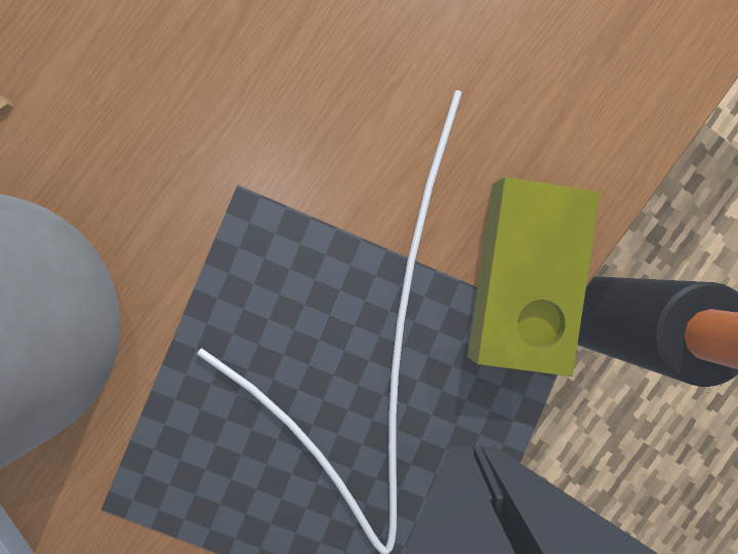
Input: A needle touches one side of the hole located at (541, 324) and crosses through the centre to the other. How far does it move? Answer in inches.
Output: 1.6
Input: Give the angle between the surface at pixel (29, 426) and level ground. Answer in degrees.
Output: 90
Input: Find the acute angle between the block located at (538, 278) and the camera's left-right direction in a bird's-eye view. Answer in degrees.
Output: 82
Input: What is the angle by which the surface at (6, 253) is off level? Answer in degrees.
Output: 89
